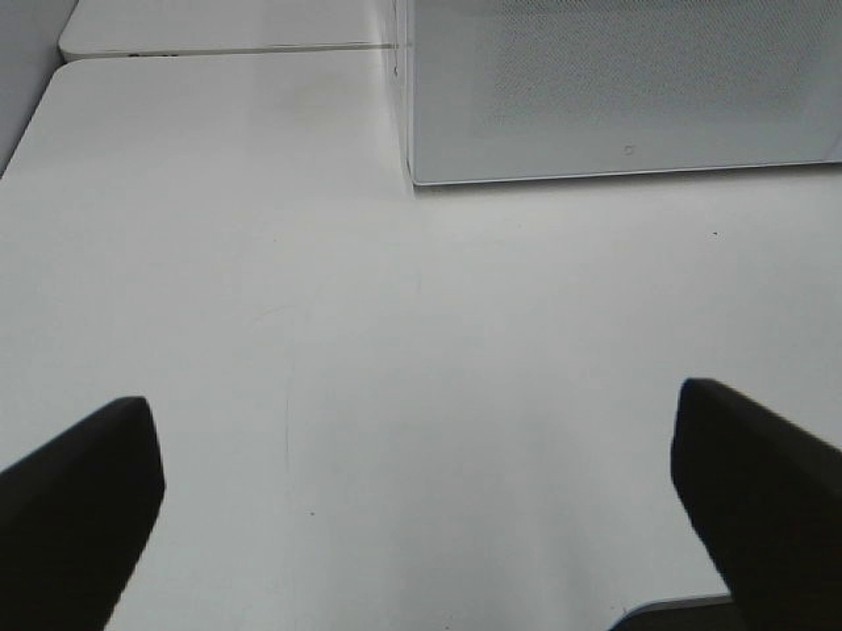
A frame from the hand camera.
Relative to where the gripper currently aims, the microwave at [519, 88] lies 3.1 in to the right and 1.6 in up.
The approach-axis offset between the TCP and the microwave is 15.3 in.
